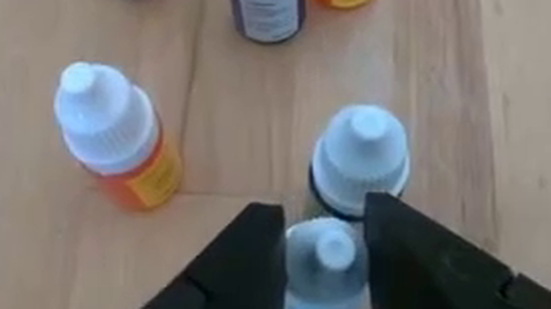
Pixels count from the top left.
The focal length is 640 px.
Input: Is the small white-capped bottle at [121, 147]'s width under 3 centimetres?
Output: yes
